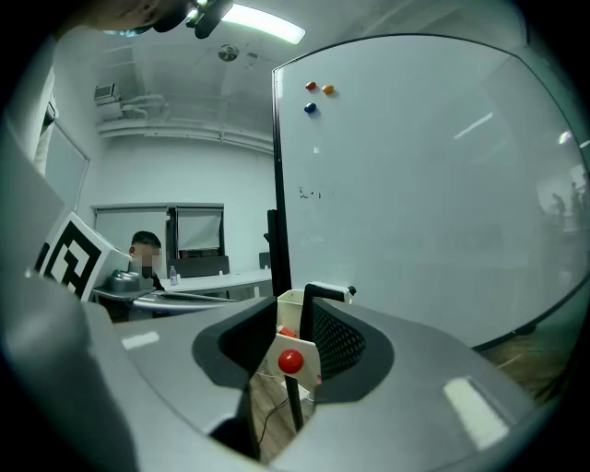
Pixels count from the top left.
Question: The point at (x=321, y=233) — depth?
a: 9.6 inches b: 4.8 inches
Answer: a

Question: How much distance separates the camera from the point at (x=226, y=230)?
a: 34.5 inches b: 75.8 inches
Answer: b

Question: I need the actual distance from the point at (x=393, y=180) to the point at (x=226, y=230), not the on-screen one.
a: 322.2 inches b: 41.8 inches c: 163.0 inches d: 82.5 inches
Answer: d

